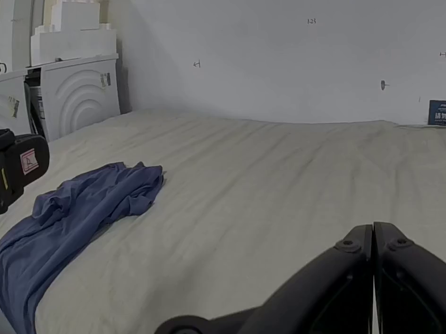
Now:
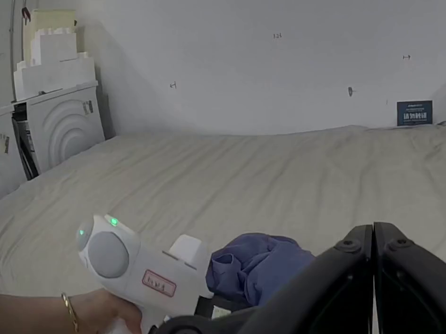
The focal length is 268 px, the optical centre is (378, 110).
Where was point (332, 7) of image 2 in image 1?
out of view
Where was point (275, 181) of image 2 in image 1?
[303, 170]
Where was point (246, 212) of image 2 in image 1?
[271, 200]
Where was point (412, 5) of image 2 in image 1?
out of view
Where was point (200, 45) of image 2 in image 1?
[229, 25]
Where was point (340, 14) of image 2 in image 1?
[378, 5]
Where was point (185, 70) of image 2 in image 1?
[211, 49]
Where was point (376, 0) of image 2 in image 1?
out of view
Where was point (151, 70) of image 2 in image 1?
[176, 47]
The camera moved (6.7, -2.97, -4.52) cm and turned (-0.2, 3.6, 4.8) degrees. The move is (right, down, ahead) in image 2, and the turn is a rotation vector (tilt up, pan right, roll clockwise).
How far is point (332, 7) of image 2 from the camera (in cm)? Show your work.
Same point in image 1: out of view, so can't triangulate
Depth by eye ≈ 117.9 cm
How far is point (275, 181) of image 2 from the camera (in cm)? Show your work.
Same point in image 1: (303, 170)
Lens distortion: too large to triangulate
Depth by eye ≈ 73.3 cm
